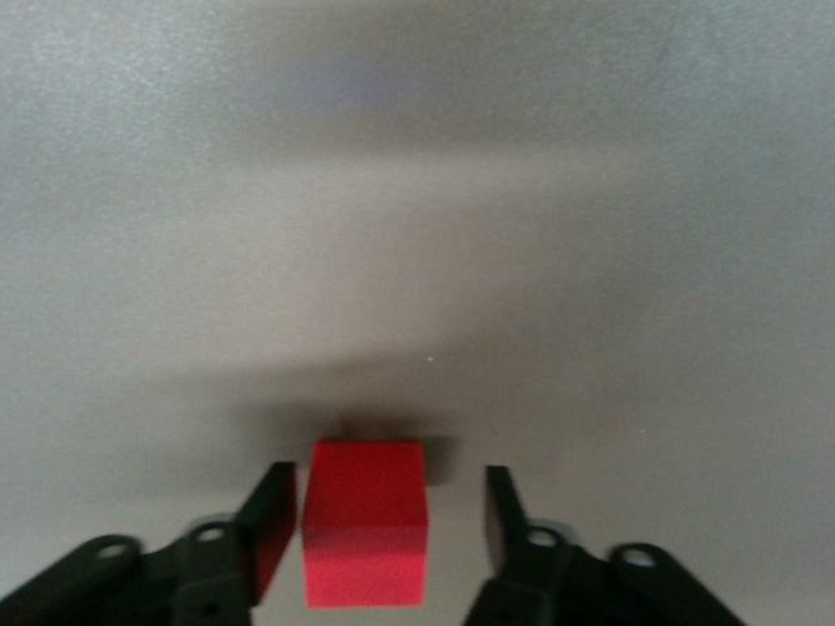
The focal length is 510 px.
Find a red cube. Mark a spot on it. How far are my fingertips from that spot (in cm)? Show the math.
Where the fingertips would meet: at (389, 509), depth ~ 16.4 cm
Red cube: at (367, 518), depth ~ 13.9 cm
Ahead = object depth - fingertip depth = 13.9 - 16.4 = -2.5 cm
Right of the fingertips ~ -0.5 cm
Down from the fingertips ~ -0.7 cm
Total distance = sqrt(ahead**2 + right**2 + down**2) = sqrt((-2.5)**2 + (-0.5)**2 + (-0.7)**2) = 2.6 cm
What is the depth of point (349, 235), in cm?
13.1
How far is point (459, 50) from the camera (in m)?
0.11
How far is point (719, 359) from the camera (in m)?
0.15
